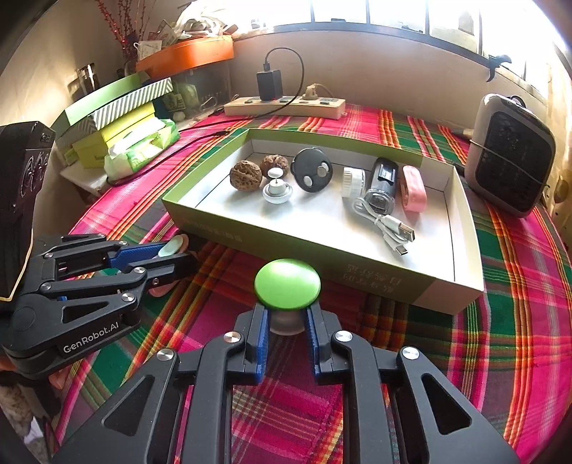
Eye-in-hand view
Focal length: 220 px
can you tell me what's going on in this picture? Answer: a black gripper is holding a green-topped knob over a colorful plaid tablecloth, in front of an open box of small items, with a grey speaker-like device and some stacked boxes nearby.
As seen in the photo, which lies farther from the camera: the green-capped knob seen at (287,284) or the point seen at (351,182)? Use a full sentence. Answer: From the camera's viewpoint, the farther of the green-capped knob seen at (287,284) and the point seen at (351,182) is the point seen at (351,182).
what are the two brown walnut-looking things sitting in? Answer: the open box with green sides
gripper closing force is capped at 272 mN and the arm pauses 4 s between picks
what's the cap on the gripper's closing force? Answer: the closing force is capped at 272 mN.
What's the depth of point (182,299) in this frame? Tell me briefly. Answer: The depth at point (182,299) is 0.139 meters.
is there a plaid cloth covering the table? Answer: yes, there is
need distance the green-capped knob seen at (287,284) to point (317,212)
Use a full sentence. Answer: As the crow flies, the green-capped knob seen at (287,284) to point (317,212) is 0.093 meters.
